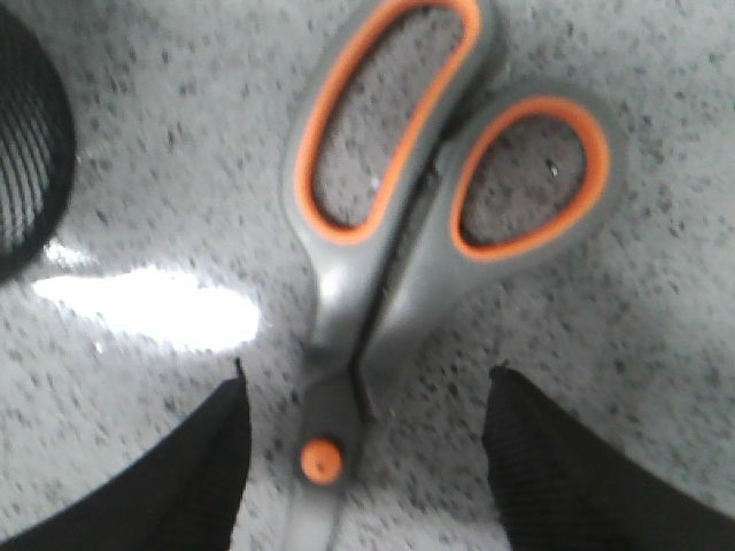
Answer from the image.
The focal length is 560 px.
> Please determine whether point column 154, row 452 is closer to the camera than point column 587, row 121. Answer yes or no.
Yes
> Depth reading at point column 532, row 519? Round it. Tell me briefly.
About 0.09m from the camera.
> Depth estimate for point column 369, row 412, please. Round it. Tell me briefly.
That's 0.14m.
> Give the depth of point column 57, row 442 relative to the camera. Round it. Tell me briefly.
It's 0.15m away.
